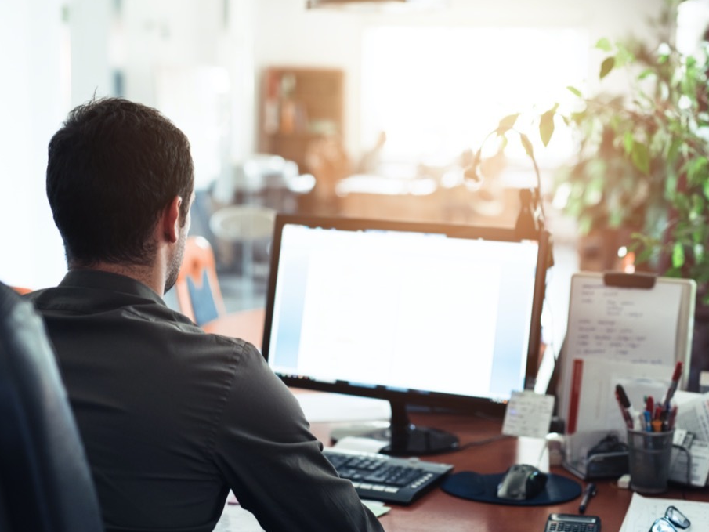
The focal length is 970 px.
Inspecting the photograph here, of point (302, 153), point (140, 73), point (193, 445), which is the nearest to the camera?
point (193, 445)

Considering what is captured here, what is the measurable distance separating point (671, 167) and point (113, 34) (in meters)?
3.50

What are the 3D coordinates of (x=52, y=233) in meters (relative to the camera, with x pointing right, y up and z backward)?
(-1.30, 0.14, -4.19)

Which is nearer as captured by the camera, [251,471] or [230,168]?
[251,471]

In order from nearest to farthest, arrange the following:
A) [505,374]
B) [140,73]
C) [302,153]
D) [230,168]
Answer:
[505,374] → [140,73] → [230,168] → [302,153]

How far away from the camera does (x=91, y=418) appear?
1.07 meters

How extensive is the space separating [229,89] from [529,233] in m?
5.07

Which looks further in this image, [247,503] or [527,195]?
[527,195]

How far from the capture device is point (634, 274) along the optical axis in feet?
5.96

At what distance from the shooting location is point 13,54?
386 cm

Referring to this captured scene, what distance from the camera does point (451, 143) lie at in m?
11.7

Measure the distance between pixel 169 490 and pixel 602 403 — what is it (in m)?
0.91

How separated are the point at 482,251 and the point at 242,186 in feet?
19.6

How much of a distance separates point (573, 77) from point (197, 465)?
10.8 metres

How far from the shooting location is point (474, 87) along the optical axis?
11.7m

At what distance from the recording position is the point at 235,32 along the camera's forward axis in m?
7.26

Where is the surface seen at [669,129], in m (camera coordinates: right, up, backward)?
(0.65, 0.28, -2.01)

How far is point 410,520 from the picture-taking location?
1464mm

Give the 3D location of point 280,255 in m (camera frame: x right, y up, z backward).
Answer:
(-0.14, 0.02, -1.88)

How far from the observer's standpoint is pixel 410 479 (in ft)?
5.25

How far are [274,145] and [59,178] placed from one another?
10.5 meters

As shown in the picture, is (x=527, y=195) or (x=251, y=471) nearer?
(x=251, y=471)

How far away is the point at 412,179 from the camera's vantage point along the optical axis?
9.18 m
